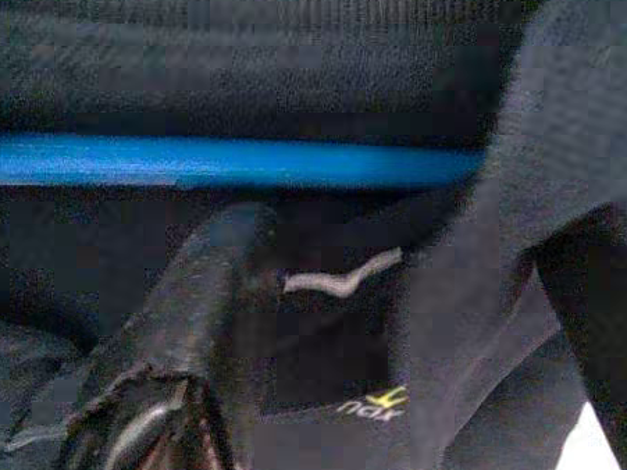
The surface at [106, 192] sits 88 mm from the camera.
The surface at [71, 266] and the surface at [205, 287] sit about 49 mm from each other.
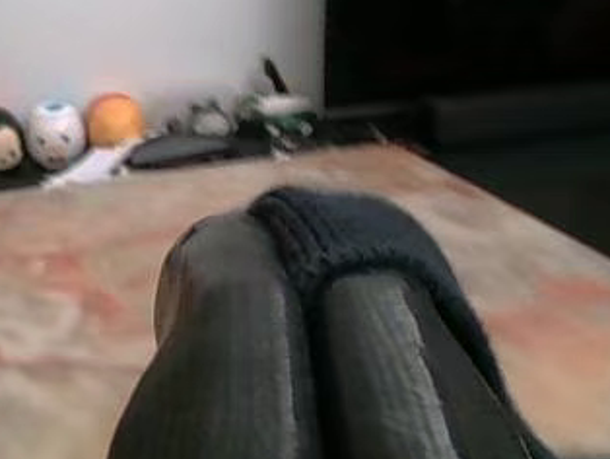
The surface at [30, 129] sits 1218 mm from the camera.
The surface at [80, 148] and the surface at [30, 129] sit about 86 mm from each other.
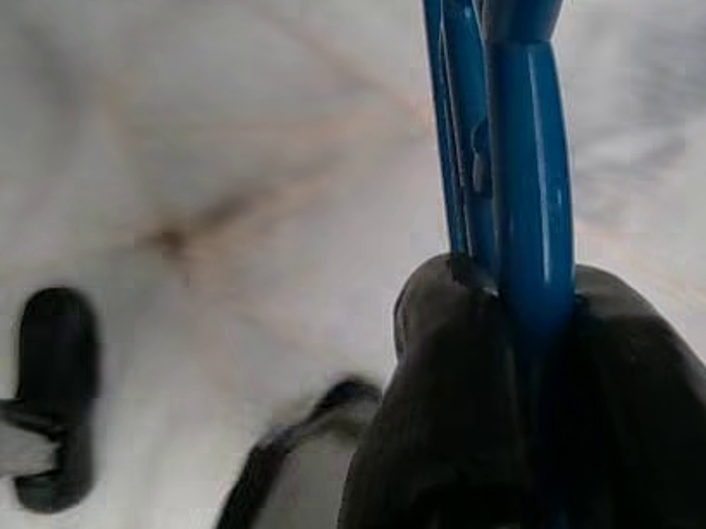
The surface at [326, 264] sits 625 mm from the camera.
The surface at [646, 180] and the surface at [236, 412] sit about 430 mm from each other.
